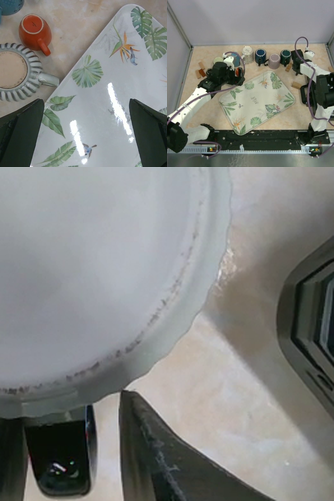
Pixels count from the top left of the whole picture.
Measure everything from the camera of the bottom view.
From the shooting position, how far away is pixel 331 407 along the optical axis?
181 mm

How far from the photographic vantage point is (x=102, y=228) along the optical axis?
105mm

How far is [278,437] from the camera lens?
8.17 inches

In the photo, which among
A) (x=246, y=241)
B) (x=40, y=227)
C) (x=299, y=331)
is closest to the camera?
(x=40, y=227)

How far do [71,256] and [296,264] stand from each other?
0.381ft

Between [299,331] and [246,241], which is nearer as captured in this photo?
[299,331]

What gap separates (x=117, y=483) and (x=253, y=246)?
0.323 ft

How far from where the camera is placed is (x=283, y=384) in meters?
0.206

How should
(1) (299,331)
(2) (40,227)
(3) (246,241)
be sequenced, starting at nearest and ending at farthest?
(2) (40,227) → (1) (299,331) → (3) (246,241)

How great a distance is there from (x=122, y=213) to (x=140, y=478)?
0.162ft

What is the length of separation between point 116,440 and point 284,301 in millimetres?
78

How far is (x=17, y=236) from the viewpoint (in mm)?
104

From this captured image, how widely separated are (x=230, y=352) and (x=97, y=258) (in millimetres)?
105

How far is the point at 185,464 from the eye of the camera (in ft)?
0.313

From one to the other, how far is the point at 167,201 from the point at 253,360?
4.25 inches

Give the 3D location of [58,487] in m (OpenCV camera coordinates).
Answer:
(-0.030, 0.042, 0.147)

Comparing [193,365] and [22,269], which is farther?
[193,365]

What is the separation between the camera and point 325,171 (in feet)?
0.658

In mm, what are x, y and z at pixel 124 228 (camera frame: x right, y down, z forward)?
(-8, -20, 105)

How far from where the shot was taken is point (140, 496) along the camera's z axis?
0.326 feet

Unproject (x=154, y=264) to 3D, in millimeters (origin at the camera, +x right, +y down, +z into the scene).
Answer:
(-3, -13, 107)

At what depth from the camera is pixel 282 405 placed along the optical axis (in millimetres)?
207

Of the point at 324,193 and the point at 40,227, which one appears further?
the point at 324,193
